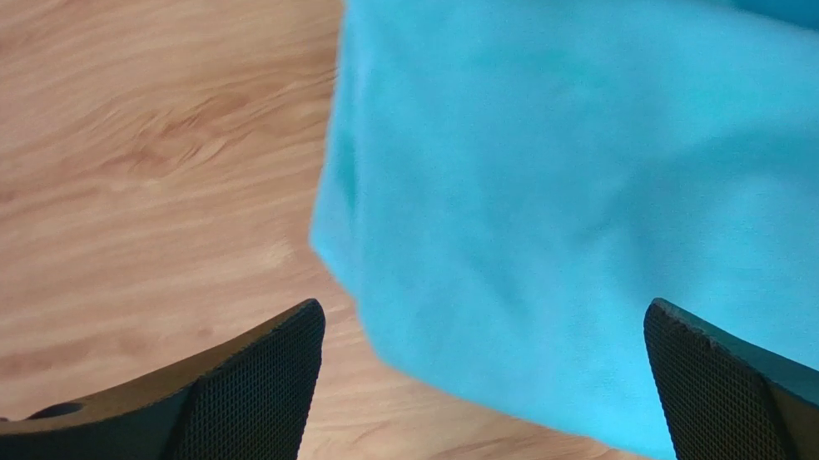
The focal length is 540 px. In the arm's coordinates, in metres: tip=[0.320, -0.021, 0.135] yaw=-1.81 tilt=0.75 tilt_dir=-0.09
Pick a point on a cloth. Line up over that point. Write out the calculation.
Cloth: pixel (613, 144)
Where the gripper would land: (515, 254)
Gap right in the picture ≈ 0.040 m
Gap up in the picture ≈ 0.046 m
Picture right, in the arm's axes = (cos(yaw), sin(yaw)) = (cos(-1.81), sin(-1.81)) = (-0.237, -0.972)
Picture up, in the arm's axes = (-sin(yaw), cos(yaw)) = (0.972, -0.237)
Move = gap right × picture right + gap up × picture up = 0.040 × (-0.237, -0.972) + 0.046 × (0.972, -0.237) = (0.035, -0.050) m
Goal = tip + move = (0.320, -0.021) + (0.035, -0.050) = (0.355, -0.071) m
Length of the move = √(0.035² + (-0.050)²) = 0.061 m
Already lined up (within 0.02 m)? 0.061 ≥ 0.02, so no
